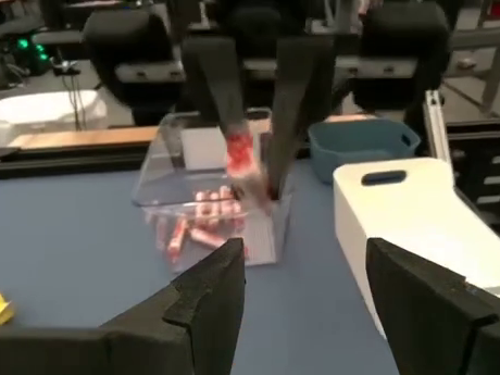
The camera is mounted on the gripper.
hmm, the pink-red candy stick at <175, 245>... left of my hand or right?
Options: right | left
left

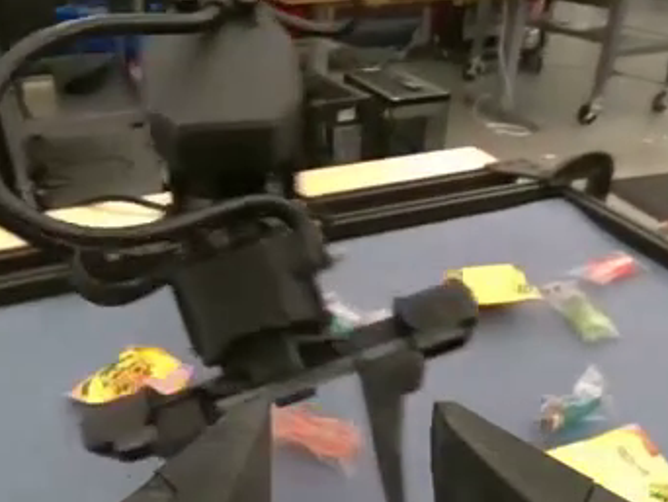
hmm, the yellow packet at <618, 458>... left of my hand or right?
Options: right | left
right

